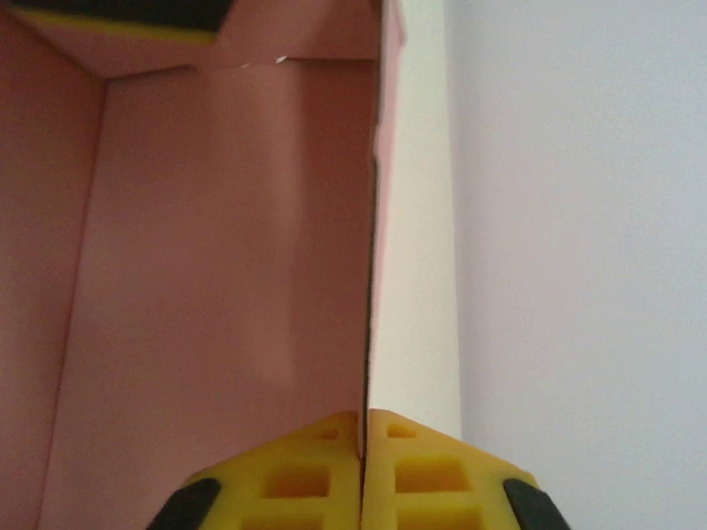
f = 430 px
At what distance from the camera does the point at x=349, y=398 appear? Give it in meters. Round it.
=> About 0.14m from the camera.
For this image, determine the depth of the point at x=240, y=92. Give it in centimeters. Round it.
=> 14cm.
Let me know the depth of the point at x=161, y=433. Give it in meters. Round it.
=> About 0.13m.
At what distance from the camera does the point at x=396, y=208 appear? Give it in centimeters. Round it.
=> It's roughly 35cm from the lens.
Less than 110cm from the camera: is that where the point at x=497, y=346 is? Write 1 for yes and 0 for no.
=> 1
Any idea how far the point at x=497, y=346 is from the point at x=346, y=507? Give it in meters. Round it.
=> Close to 0.52m.
